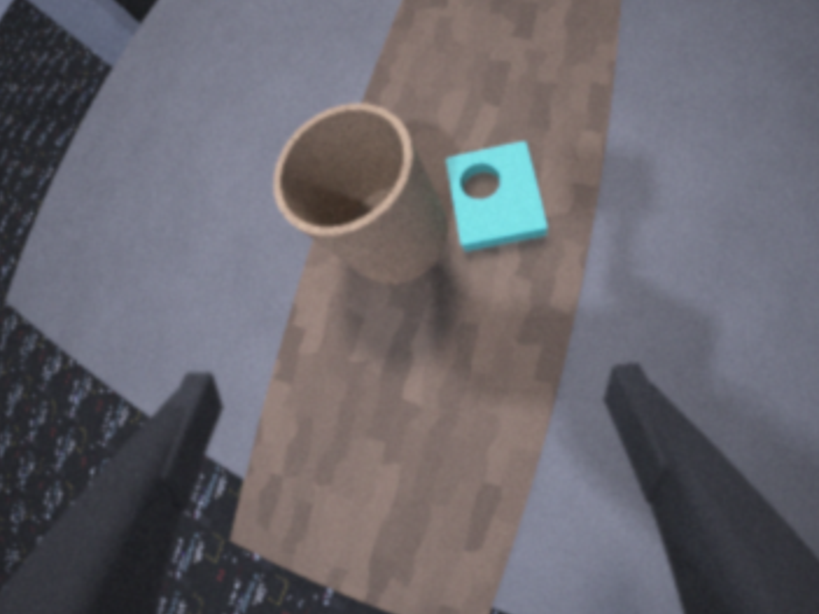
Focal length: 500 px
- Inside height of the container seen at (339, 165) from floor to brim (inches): 3.9
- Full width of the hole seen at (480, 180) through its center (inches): 1.2
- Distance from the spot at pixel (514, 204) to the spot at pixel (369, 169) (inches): 4.0
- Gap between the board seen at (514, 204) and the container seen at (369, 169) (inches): 0.3
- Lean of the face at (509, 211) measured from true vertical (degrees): 90
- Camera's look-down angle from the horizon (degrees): 70
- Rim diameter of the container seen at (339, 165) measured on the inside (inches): 2.9
